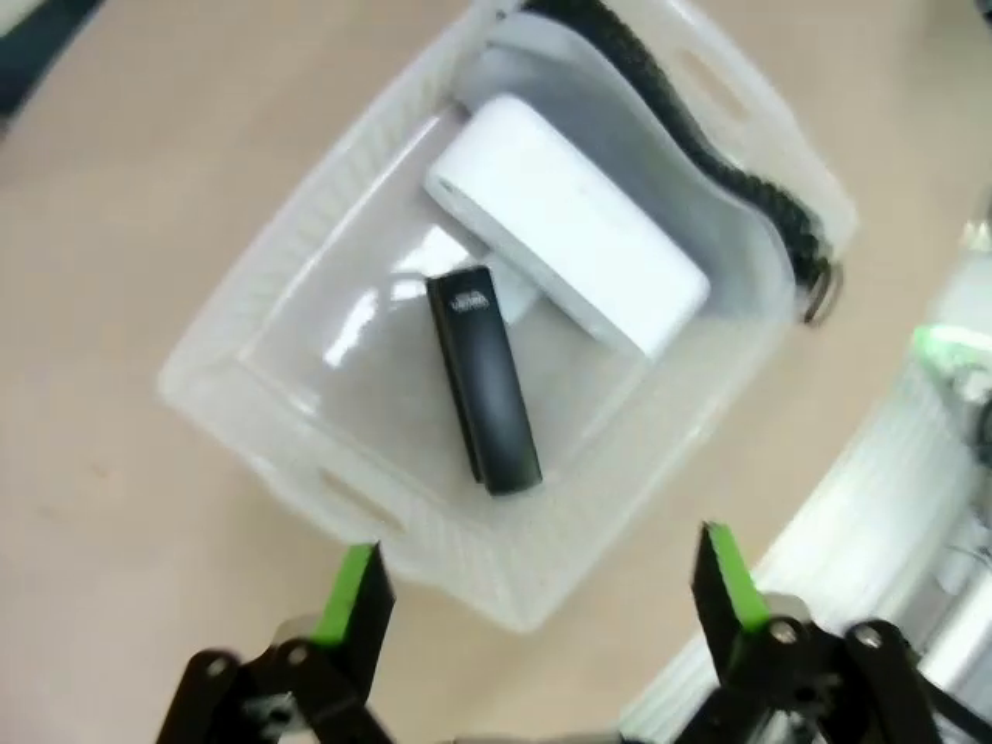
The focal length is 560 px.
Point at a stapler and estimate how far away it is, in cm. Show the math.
Location: (484, 380)
Endpoints: (455, 272), (512, 493)
Apparent span = sqrt((512 - 455)**2 + (493 - 272)**2) = 228 px
Actual span ~ 10.8 cm
Depth = focal length * actual span / apparent span = 560 * 10.8 / 228 = 26.5 cm
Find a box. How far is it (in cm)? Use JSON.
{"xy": [566, 250], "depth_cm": 23.1}
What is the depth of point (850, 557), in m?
0.586
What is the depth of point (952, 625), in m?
0.548
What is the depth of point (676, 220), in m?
0.244
